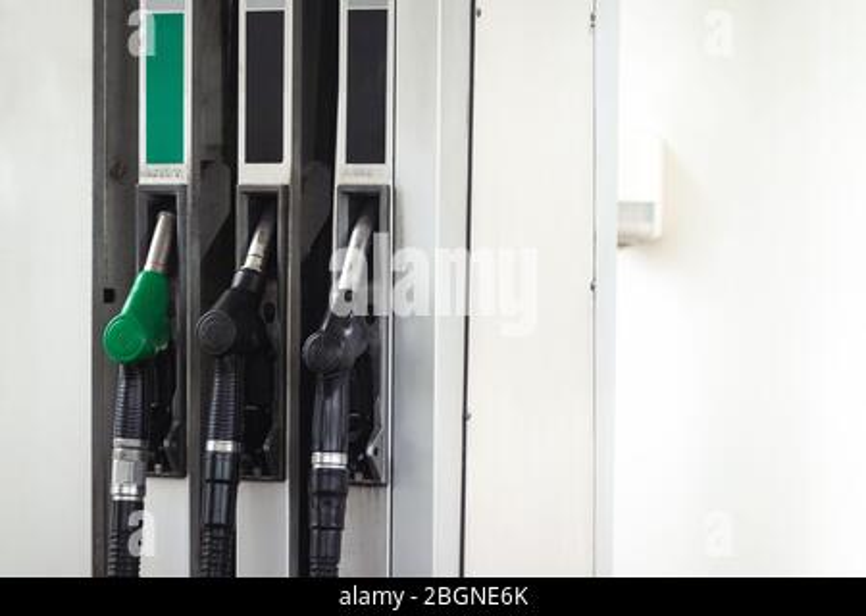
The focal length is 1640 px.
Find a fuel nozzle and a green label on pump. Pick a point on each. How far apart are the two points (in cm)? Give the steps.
Fuel nozzle: at (335, 401), depth ≈ 227.0 cm
Green label on pump: at (166, 91), depth ≈ 234.6 cm
Gap in the image plane ≈ 50.4 cm
Depth gap = 234.6 - 227.0 = 7.6 cm
Total distance = √(gap in the image plane² + depth gap²) = √(50.4² + 7.6²) = 51.0 cm
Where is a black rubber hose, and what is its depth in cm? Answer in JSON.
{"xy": [222, 470], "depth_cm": 227.0}
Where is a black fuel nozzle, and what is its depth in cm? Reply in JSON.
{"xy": [228, 401], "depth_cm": 229.2}
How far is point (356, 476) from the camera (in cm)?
236.2
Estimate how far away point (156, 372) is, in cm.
236.6
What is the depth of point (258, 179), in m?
2.322
